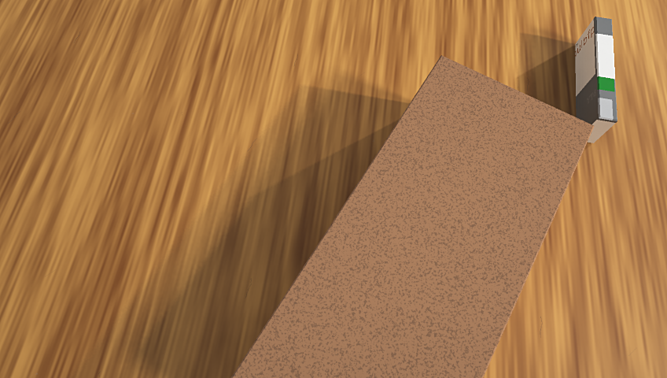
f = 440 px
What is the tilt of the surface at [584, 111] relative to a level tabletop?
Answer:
~90°
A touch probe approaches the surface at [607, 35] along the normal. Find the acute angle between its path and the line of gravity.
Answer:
~0°
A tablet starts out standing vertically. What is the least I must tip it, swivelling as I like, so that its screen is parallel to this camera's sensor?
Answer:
~66°
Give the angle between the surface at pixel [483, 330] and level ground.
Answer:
~0°
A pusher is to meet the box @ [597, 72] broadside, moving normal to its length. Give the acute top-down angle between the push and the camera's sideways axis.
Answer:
~12°
